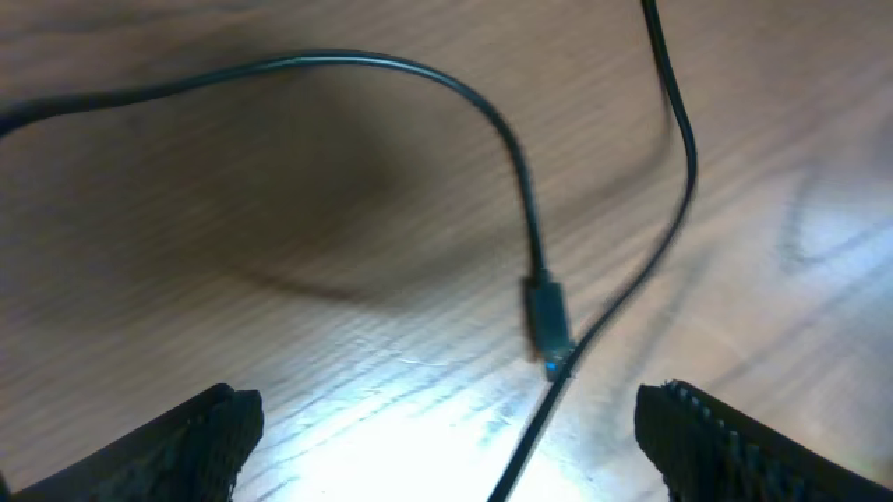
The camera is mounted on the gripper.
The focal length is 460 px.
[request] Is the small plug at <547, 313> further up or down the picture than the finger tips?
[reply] up
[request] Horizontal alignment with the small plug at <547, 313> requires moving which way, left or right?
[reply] right
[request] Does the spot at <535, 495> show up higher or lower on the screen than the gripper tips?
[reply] lower
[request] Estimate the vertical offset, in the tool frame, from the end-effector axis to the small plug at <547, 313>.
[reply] down: 3.6 centimeters
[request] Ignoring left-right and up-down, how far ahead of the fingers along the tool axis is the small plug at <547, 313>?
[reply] 9.1 centimeters
